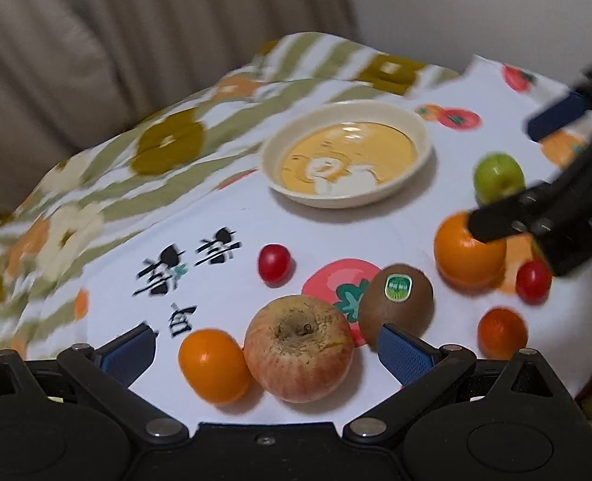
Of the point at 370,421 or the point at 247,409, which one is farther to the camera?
the point at 247,409

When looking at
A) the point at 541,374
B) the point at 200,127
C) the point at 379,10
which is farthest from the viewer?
the point at 379,10

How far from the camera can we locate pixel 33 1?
671 millimetres

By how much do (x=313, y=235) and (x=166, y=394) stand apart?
0.200 m

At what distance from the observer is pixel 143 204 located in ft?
2.623

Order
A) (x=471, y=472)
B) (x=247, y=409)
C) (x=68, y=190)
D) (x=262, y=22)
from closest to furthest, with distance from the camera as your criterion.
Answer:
(x=471, y=472), (x=247, y=409), (x=68, y=190), (x=262, y=22)

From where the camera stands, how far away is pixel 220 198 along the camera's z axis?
42.1cm

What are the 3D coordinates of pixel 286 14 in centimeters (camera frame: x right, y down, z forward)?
(-2.2, -97.2, 125.7)

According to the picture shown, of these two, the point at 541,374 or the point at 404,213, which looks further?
the point at 404,213

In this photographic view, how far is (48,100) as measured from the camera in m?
0.963

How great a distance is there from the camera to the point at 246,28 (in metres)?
1.224

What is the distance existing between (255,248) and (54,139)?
1236mm

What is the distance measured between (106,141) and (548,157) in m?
1.336

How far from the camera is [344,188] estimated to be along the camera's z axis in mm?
360

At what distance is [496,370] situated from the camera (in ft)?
0.281

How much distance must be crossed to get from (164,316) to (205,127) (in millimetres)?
703

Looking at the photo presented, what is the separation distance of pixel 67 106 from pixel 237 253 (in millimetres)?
1123

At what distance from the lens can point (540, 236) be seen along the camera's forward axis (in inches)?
3.94

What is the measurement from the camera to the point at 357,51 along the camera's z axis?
3.300 ft

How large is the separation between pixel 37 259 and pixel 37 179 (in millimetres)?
591

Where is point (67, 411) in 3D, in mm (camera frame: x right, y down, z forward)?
(-47, 36, 54)

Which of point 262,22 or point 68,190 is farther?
point 262,22

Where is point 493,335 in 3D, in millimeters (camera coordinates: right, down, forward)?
(131, 61, 195)
